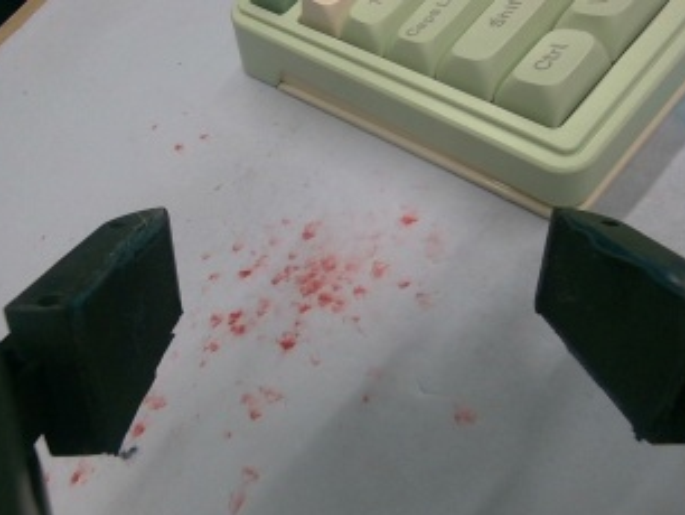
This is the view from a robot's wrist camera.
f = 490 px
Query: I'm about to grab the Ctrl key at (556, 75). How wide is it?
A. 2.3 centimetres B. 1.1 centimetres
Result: A
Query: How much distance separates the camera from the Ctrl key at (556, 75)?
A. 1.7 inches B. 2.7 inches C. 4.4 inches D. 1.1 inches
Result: C
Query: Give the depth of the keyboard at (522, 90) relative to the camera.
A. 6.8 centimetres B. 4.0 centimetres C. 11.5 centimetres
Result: C
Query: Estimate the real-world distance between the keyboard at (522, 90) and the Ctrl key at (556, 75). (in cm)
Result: 0.8 centimetres.
